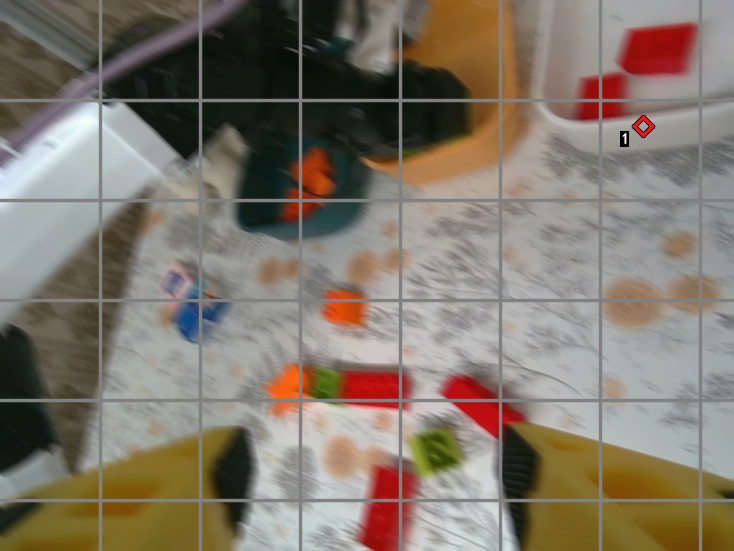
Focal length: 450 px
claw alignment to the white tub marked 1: Right: 20 centimeters, then up: 3 centimeters
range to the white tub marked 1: 32 centimeters
